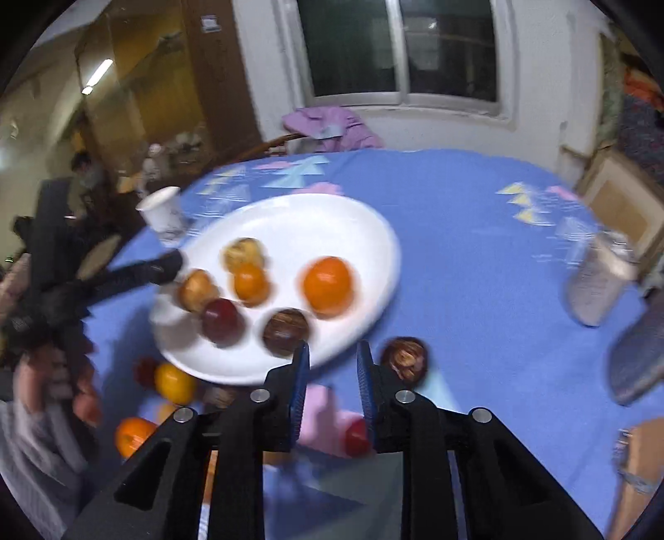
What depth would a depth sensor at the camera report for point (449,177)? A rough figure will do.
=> 381mm
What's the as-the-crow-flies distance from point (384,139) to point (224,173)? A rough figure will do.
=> 920mm
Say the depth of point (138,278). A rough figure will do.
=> 133mm
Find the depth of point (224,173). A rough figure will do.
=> 550mm
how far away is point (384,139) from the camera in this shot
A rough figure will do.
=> 1145mm
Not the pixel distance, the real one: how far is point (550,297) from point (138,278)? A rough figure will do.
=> 364mm
